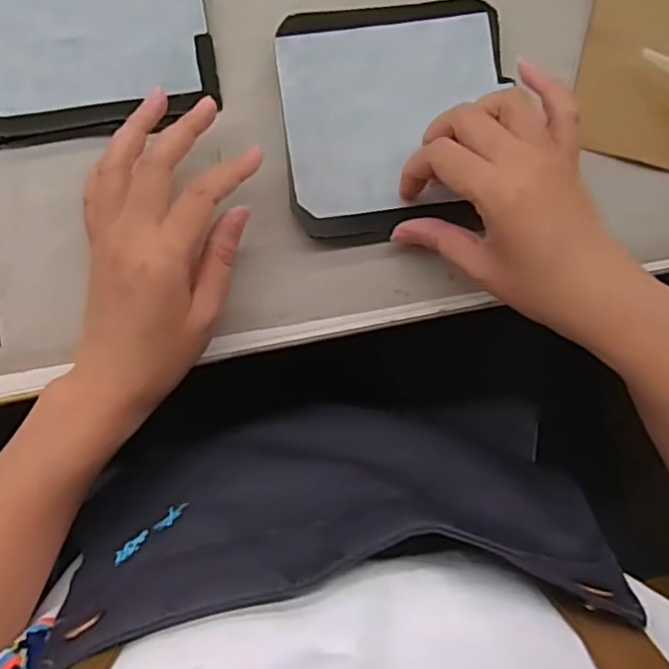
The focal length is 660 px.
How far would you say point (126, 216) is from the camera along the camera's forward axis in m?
0.33

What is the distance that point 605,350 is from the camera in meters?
0.32

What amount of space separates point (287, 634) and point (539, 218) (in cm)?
20.5

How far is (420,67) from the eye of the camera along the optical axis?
0.37m

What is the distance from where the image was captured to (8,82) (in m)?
0.36

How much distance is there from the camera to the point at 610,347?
317mm

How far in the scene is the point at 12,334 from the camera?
0.38m

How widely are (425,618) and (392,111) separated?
0.26 metres

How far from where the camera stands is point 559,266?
310 millimetres

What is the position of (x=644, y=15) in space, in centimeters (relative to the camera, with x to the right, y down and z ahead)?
(18.9, -19.6, 38.2)

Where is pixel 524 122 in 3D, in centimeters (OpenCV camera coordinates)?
(9.7, -11.0, 32.7)

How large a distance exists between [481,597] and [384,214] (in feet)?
0.67

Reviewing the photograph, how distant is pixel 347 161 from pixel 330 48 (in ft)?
0.21

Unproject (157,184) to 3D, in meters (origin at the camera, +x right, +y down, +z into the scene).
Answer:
(-0.091, -0.079, 0.330)

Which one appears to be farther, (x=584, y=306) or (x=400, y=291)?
(x=400, y=291)

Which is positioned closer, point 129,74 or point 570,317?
point 570,317

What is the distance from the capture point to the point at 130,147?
33.4 centimetres

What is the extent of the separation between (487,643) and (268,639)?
0.08 m

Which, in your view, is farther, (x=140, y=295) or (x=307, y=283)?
(x=307, y=283)

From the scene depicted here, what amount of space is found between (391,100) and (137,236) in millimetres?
165

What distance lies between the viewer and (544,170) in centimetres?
31.4
